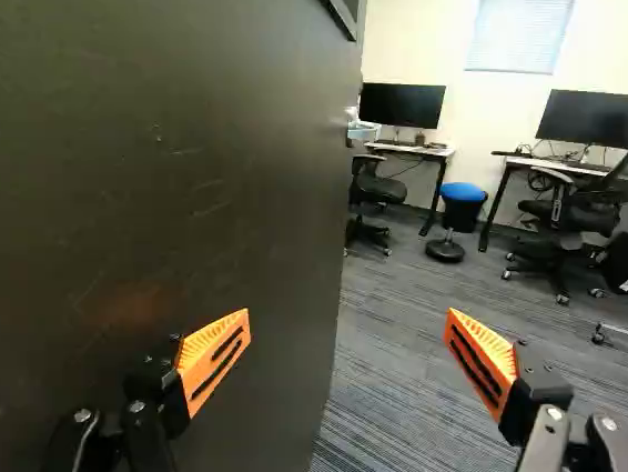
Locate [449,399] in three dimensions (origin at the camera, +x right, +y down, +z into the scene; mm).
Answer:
(576, 692, 1016)

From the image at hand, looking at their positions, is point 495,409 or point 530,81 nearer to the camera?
point 495,409

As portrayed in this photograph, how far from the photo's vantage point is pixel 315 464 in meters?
0.824

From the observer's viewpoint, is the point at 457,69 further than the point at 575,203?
Yes

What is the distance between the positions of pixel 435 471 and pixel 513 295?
1347 mm

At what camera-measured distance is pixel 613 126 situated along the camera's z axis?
1.781m

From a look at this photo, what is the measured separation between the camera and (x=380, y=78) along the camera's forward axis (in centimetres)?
282.8

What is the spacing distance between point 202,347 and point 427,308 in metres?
1.650

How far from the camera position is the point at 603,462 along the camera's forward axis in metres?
0.071

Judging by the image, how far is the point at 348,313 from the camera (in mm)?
1501

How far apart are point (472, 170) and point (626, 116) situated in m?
1.131

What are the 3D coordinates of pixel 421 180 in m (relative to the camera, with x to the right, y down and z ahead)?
(1.209, -0.626, 2.916)

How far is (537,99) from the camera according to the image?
2.174m

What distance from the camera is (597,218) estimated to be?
1454 mm

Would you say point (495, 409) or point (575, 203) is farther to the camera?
point (575, 203)

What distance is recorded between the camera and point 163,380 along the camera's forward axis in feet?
0.380

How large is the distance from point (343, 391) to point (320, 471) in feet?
0.984

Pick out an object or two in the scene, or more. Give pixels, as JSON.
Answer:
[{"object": "dark door", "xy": [164, 189]}]
